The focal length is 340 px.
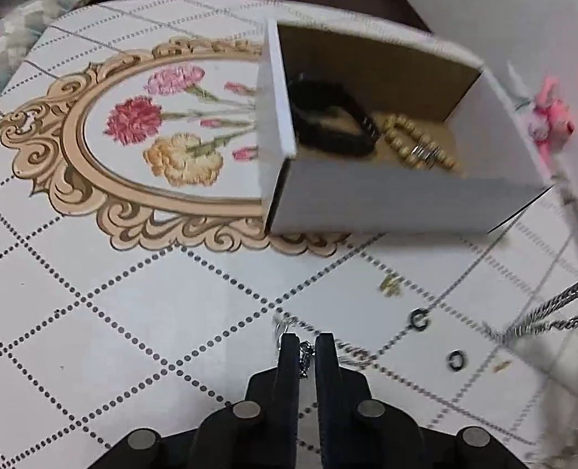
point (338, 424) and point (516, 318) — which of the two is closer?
point (338, 424)

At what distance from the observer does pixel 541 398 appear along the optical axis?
0.181 meters

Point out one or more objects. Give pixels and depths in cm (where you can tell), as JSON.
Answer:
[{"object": "black band", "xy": [328, 116]}, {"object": "thicker silver chain", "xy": [555, 315]}, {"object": "open white box", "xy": [388, 203], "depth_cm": 17.6}, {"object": "desk", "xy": [79, 321], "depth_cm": 15.4}, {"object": "thin silver chain", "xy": [306, 356]}]

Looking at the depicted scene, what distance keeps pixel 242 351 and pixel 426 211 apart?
0.131m

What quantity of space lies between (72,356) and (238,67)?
244 mm

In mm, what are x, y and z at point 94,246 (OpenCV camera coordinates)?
(-113, 6, 173)

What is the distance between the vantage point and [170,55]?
0.834ft

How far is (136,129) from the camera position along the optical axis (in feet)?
0.700

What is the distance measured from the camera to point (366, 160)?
0.775 ft

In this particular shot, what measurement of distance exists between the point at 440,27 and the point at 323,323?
1413 mm

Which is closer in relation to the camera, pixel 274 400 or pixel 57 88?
pixel 274 400

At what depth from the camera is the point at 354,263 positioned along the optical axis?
200 millimetres

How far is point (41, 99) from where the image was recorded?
212 mm

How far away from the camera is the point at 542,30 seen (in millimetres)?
616

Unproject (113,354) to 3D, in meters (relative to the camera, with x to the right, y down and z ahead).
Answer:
(-0.092, 0.061, 0.151)

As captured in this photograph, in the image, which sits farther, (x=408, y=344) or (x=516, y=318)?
(x=516, y=318)

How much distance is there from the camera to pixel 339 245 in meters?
0.203

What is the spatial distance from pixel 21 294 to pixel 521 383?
33.5cm
